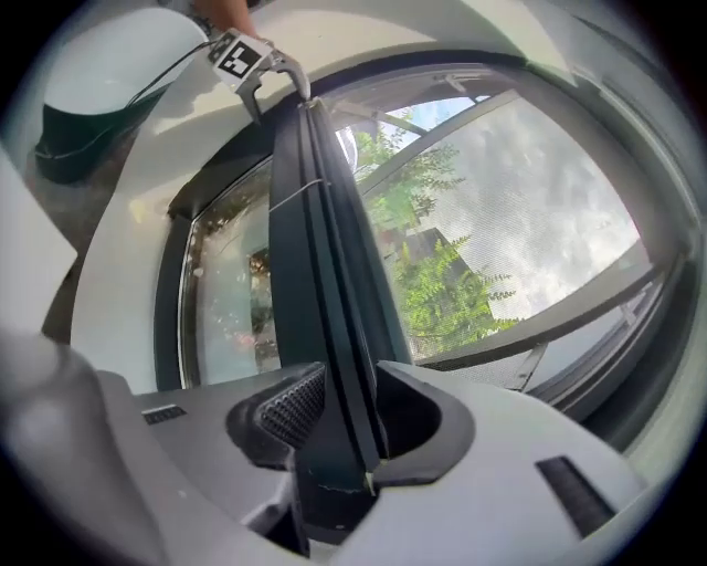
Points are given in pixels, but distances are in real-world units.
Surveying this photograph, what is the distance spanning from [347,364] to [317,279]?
0.288 feet

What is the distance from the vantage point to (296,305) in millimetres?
175

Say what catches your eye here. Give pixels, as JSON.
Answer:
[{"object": "mesh", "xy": [552, 211]}]

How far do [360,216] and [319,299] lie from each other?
0.097m

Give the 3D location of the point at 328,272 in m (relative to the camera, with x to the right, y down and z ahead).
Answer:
(-0.022, -0.008, 0.162)

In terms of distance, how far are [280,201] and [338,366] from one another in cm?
23.5

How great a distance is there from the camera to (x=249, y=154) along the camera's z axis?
404 millimetres

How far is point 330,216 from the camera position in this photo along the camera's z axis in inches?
7.16

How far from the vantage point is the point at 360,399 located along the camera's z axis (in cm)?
12.6

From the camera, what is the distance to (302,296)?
17.5 cm

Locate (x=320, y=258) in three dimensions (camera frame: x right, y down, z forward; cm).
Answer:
(-3.1, -2.3, 16.8)

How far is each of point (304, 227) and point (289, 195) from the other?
0.074 metres

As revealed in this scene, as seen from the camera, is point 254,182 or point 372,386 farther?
point 254,182

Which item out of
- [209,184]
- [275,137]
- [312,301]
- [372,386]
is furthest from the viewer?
[209,184]

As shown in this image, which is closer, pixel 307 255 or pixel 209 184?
pixel 307 255

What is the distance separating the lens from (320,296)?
166mm

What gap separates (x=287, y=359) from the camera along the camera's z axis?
0.166m

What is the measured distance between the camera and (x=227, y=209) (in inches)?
20.21
